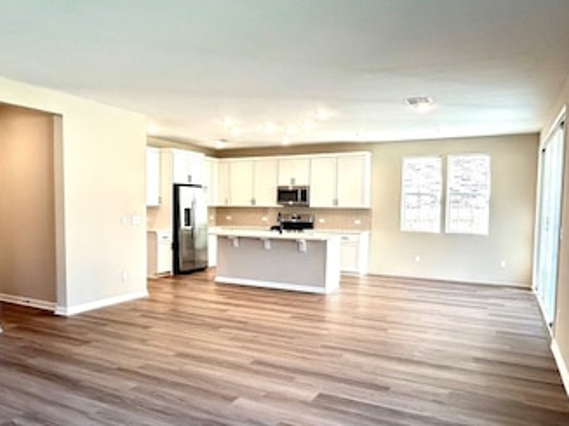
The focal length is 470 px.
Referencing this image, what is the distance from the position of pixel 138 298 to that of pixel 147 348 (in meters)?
2.31

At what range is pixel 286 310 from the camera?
5956mm

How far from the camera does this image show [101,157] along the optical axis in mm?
5840

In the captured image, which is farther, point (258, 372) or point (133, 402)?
point (258, 372)

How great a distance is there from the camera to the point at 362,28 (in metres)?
3.36

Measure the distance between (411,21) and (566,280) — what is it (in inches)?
101

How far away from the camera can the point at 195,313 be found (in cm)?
565

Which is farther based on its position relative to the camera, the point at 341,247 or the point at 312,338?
the point at 341,247

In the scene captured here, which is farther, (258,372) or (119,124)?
(119,124)

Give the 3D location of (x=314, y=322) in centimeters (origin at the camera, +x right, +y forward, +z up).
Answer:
(31, 538, -126)

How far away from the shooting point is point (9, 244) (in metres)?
5.96

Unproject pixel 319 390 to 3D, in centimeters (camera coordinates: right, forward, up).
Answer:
(24, 341, -130)

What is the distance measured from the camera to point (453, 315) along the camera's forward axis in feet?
19.4

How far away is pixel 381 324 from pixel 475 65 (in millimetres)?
2832

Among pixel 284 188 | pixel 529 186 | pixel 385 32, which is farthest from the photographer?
pixel 284 188

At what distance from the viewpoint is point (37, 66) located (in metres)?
4.21

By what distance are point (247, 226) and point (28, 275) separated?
5.18 meters

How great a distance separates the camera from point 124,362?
12.7ft

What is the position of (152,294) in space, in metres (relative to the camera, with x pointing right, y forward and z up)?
(-1.95, 6.72, -1.21)

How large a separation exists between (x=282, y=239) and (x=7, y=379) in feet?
14.9

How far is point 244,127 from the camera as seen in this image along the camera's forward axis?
7.49 metres

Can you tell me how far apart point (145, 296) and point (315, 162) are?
442cm

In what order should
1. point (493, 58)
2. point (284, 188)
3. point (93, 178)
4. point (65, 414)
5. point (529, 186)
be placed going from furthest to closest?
point (284, 188) > point (529, 186) > point (93, 178) > point (493, 58) > point (65, 414)
